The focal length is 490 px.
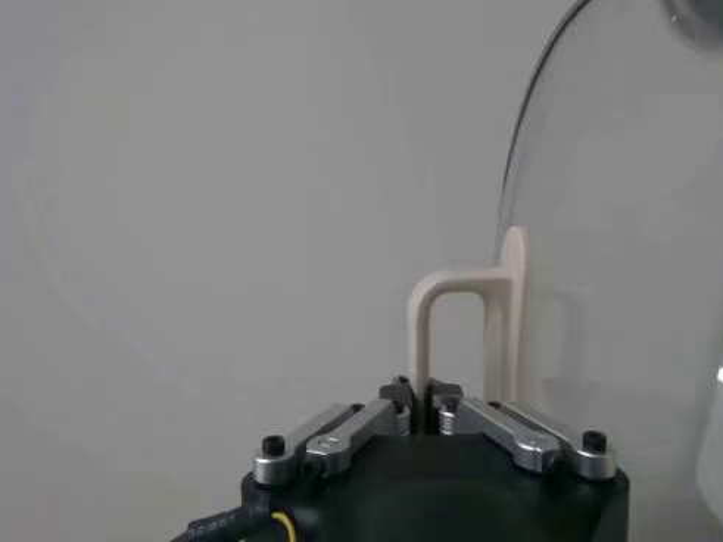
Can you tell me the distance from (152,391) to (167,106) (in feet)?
1.077

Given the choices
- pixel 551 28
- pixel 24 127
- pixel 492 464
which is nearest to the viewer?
pixel 492 464

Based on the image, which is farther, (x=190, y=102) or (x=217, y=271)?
(x=217, y=271)

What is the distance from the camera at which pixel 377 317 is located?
0.546 meters

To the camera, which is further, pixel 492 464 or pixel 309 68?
pixel 309 68

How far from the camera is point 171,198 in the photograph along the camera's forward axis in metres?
0.537

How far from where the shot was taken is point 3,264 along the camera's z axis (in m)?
0.568

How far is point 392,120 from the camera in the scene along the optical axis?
0.495 metres

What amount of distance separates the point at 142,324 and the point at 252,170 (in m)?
0.226

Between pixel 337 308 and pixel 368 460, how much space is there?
0.386m

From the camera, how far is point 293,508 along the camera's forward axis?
14.0 centimetres

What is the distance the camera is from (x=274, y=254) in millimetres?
541

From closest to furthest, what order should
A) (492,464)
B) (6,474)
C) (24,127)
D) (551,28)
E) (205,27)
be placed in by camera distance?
1. (492,464)
2. (551,28)
3. (205,27)
4. (24,127)
5. (6,474)

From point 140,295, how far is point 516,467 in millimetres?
512

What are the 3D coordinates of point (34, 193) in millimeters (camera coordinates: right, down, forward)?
(-355, -84, 547)

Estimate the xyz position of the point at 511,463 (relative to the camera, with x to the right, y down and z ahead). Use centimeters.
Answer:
(5.0, 6.4, 15.7)

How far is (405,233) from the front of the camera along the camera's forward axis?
1.708 ft

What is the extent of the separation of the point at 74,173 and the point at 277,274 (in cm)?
24.2

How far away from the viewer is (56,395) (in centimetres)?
60.6

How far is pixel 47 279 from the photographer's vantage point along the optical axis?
57.0 centimetres

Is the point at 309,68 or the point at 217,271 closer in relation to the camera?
the point at 309,68

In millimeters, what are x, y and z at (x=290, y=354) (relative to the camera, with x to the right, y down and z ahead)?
(-81, 96, 568)

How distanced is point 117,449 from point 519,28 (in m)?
0.665
